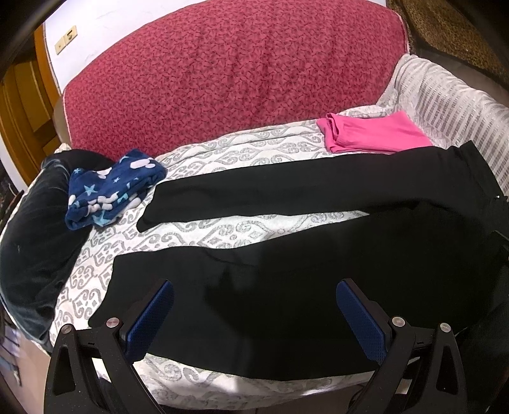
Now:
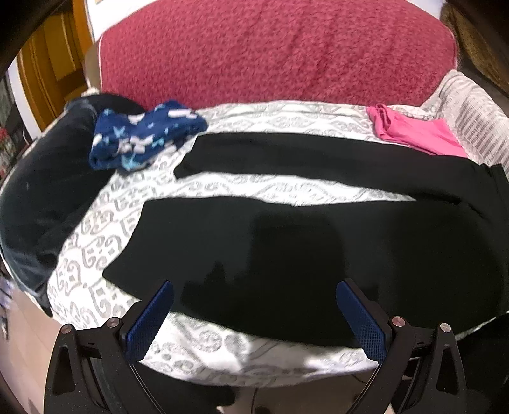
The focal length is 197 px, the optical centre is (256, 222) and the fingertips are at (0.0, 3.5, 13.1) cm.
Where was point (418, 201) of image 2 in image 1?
[370, 215]
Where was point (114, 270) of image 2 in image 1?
[97, 319]
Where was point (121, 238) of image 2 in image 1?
[100, 291]
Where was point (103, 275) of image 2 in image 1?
[89, 324]
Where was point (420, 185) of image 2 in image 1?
[375, 195]
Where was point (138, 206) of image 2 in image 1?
[111, 261]
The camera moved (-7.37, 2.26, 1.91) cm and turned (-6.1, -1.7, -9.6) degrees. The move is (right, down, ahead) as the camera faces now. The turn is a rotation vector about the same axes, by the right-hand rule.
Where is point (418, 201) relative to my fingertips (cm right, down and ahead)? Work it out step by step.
In image 1: (370, 215)
Lens distortion: too large to triangulate
Estimated depth ≈ 20.1 cm
Right of the camera ≈ 22.1 cm
Down from the camera ≈ -2.8 cm
From the fingertips = (right, down, depth) − fingertips = (22.1, -2.8, 20.1) − (0.0, 3.5, 13.1) = (22.1, -6.3, 7.0) cm
Between the fingers? no
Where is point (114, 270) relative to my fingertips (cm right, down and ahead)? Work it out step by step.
In image 1: (97, 319)
Lens distortion: too large to triangulate
Estimated depth ≈ 19.9 cm
Right of the camera ≈ -18.3 cm
Down from the camera ≈ 6.2 cm
From the fingertips = (right, down, depth) − fingertips = (-18.3, 6.2, 19.9) − (0.0, 3.5, 13.1) = (-18.3, 2.7, 6.8) cm
Between the fingers? no
